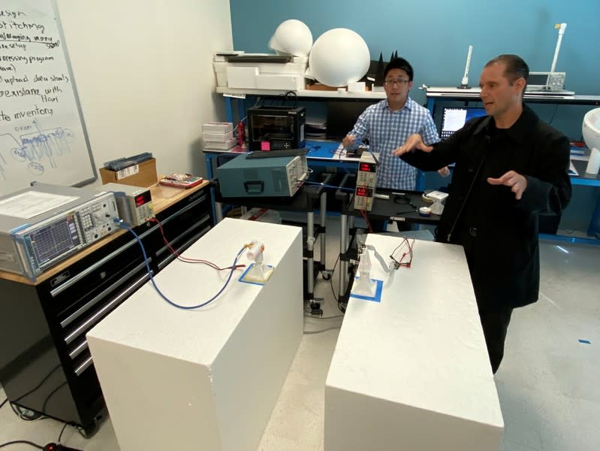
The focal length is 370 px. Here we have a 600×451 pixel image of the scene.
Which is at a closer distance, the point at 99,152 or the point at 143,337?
the point at 143,337

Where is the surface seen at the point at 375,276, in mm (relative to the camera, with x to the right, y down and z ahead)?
(305, 207, 1490)

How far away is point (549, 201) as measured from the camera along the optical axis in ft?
4.22

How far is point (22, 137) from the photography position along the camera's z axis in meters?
1.87

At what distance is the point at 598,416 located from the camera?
1.75m

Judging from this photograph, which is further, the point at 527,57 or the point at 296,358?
the point at 527,57

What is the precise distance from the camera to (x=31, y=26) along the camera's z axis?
6.11 feet

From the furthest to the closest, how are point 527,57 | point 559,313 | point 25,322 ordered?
point 527,57 > point 559,313 > point 25,322

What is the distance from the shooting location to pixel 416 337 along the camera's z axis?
1.18 m

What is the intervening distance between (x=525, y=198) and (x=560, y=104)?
2699mm

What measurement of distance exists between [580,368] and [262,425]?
5.76ft

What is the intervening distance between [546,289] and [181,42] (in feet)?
11.3

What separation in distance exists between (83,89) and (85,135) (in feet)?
0.89

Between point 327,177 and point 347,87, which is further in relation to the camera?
point 347,87

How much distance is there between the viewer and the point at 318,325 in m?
2.36

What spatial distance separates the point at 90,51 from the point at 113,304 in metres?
1.54

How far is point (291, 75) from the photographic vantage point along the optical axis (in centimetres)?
323

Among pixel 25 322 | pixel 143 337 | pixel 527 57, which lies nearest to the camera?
pixel 143 337

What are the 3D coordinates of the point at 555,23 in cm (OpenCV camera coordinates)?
(212, -167, 307)

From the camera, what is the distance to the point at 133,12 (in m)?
2.52

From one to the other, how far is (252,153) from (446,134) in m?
1.90

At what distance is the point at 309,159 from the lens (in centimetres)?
305

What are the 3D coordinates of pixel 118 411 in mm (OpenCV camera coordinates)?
(-644, 659, 1312)
